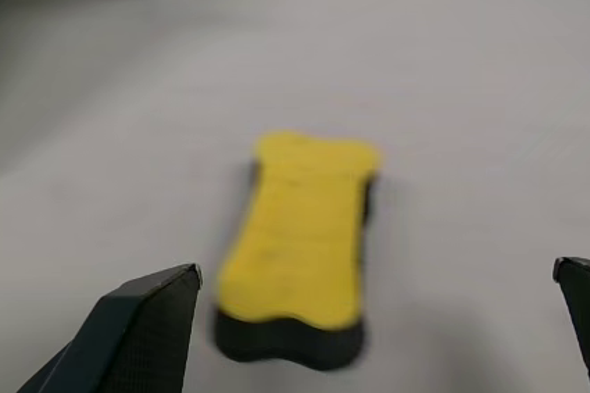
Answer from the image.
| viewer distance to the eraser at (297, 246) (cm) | 13 |
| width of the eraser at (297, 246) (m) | 0.03 |
